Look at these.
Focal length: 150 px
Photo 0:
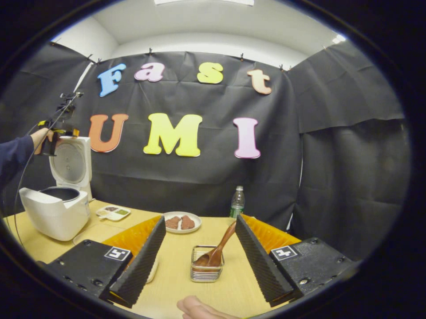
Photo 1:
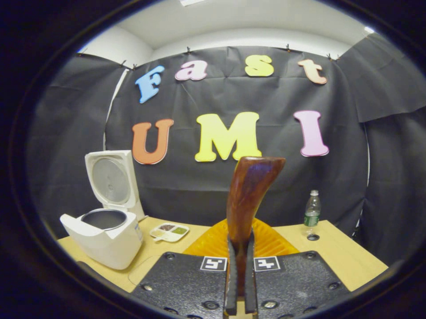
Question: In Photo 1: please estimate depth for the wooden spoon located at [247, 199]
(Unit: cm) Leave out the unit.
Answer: 8.1

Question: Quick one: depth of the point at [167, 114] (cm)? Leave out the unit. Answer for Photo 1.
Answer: 83.0

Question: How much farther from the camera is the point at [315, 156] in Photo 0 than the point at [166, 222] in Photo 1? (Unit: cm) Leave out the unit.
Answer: 10.9

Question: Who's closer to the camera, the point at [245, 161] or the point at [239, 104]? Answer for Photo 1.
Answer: point at [245, 161]

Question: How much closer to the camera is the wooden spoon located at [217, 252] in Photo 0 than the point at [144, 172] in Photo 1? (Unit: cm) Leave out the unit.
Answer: 53.1

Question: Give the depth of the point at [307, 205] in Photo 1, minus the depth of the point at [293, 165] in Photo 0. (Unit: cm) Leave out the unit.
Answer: -48.7

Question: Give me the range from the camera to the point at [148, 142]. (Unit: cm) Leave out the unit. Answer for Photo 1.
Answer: 82.6

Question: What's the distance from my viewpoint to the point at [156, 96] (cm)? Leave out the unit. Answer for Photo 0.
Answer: 84.6

